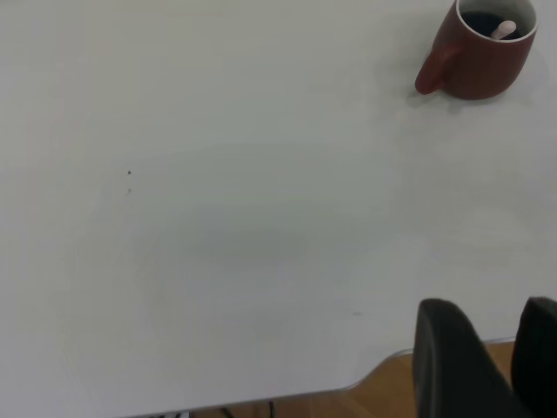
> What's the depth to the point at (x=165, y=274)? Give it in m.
around 0.484 m
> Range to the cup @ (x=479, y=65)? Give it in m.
around 0.513 m
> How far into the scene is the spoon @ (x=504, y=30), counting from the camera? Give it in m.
around 0.519 m
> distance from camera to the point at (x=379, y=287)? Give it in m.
around 0.477 m
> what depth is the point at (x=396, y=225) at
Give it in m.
around 0.504 m
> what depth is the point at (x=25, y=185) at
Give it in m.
around 0.526 m
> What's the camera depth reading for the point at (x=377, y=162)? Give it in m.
around 0.535 m
